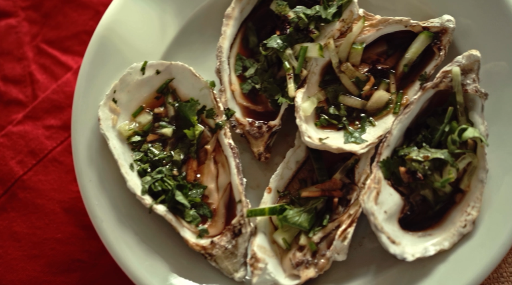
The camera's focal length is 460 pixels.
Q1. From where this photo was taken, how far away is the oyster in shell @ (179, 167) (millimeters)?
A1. 193 millimeters

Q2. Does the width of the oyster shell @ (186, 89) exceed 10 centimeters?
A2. Nope

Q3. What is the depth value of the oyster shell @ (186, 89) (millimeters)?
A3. 199 millimeters

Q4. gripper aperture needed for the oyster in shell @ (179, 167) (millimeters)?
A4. 48 millimeters

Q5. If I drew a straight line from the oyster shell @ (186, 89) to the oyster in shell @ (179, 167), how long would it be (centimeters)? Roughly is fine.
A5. 3 centimeters

